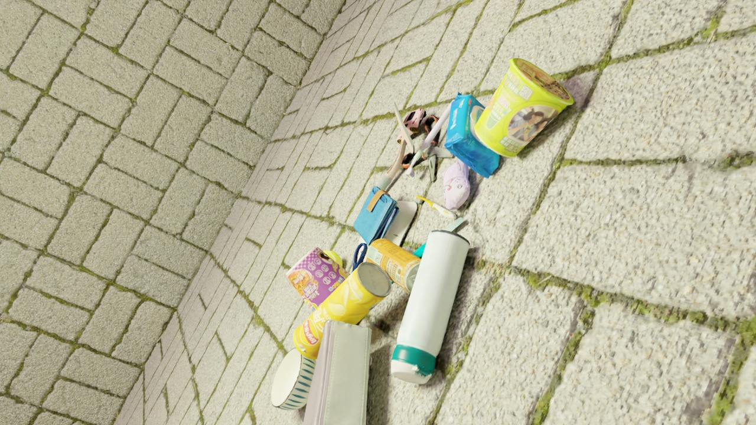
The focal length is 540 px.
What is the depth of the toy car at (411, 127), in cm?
124.3
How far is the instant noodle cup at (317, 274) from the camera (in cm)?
105.6
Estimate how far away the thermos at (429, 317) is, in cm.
80.3
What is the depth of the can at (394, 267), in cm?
93.3
